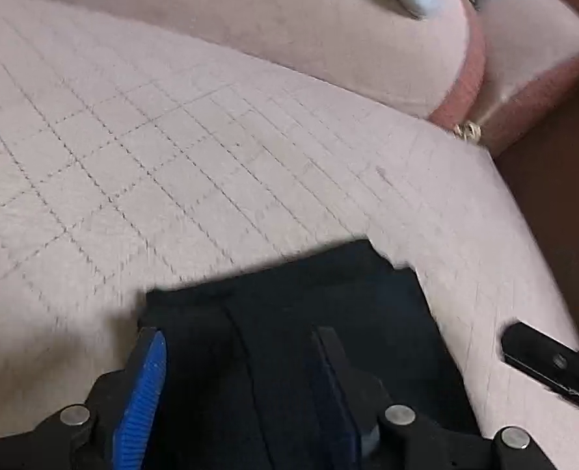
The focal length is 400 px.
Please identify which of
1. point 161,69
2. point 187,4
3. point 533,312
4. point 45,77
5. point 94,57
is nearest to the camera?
point 45,77

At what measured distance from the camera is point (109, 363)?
163 millimetres

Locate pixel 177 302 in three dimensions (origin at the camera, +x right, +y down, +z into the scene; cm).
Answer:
(-5.4, 3.3, 18.9)

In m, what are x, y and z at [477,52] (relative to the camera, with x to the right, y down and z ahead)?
(0.323, -0.298, 0.564)

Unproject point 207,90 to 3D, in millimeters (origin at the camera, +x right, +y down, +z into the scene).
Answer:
(-69, -126, 326)

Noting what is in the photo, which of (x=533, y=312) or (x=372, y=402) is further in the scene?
(x=533, y=312)

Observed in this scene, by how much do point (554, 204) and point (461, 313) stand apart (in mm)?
444

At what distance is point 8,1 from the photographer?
26.7cm

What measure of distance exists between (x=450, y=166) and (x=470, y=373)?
1.044 ft

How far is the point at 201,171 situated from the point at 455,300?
245mm

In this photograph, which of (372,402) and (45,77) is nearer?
(372,402)

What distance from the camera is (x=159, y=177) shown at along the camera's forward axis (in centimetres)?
24.1

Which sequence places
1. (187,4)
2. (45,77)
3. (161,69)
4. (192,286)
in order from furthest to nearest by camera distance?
(187,4) > (161,69) > (45,77) > (192,286)

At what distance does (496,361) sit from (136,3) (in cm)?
51.3

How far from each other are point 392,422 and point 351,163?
0.321 meters

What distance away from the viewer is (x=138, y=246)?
0.677 ft

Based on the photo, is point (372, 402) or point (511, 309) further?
point (511, 309)

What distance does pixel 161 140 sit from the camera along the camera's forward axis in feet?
0.852

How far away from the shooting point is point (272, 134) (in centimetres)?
33.3

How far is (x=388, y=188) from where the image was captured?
1.260 feet

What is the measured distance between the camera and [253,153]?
30.3cm

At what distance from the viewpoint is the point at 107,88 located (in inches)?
10.40

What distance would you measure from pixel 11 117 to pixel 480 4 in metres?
0.854
